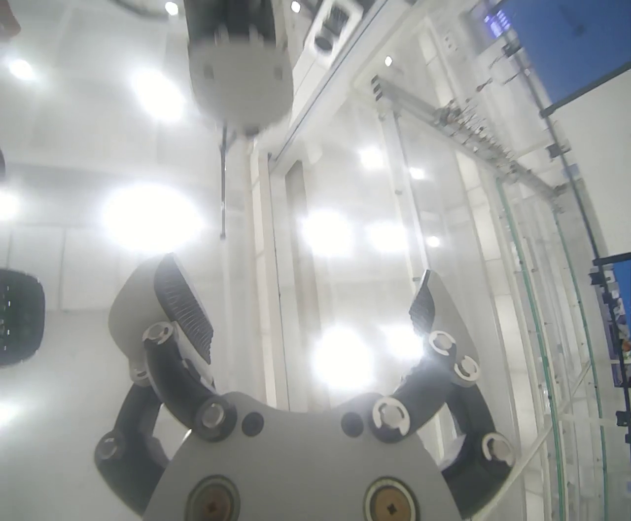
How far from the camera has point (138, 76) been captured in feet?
14.90

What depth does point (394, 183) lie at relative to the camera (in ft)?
14.90

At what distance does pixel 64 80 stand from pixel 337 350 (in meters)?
7.29

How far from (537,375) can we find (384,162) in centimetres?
546.4

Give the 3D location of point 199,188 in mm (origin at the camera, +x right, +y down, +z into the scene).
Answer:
(-2338, -1564, 5112)

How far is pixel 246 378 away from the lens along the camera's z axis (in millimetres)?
4846

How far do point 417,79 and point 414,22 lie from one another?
69.30 inches

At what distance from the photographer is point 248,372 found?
16.060ft

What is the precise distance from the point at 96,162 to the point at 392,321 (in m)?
6.36

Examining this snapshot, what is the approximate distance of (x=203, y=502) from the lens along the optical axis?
44mm

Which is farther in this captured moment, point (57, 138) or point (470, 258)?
point (470, 258)

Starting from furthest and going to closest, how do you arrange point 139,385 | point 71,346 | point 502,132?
point 502,132 > point 71,346 > point 139,385

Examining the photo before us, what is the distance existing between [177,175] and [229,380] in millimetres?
4375

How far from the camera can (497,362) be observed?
15.288ft

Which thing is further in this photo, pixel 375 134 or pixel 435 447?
pixel 375 134

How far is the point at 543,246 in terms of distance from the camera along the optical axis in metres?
5.69

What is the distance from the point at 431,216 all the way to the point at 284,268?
11.036ft

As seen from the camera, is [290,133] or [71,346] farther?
[290,133]

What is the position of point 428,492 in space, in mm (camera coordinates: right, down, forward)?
(26, 49, 46)

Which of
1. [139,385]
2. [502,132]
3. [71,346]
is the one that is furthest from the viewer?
[502,132]

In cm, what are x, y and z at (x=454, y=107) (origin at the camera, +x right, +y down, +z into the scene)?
(292.8, -301.7, 446.2)

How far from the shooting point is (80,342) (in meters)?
3.66

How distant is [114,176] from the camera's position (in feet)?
14.10
